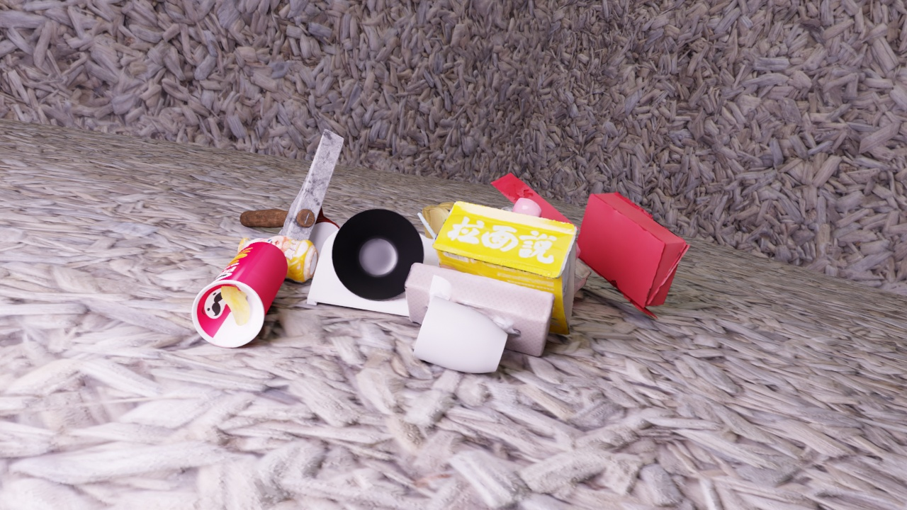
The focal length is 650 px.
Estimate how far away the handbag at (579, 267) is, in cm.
115.3
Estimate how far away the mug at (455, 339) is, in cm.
73.0
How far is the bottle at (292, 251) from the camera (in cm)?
93.6
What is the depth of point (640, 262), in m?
1.175
